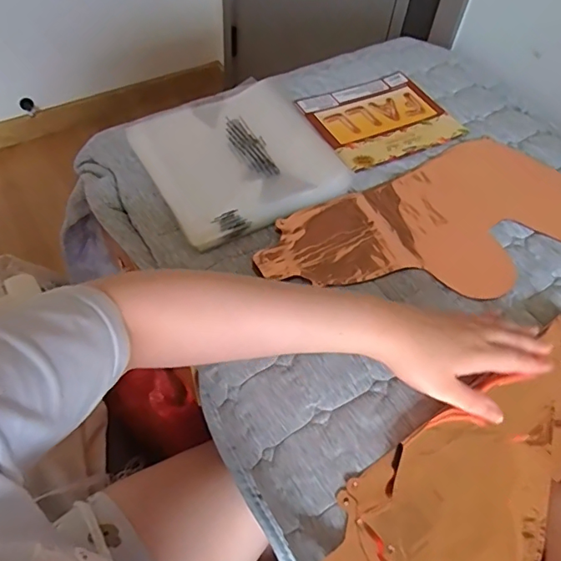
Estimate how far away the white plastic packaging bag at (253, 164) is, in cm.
61.3
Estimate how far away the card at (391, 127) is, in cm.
69.6
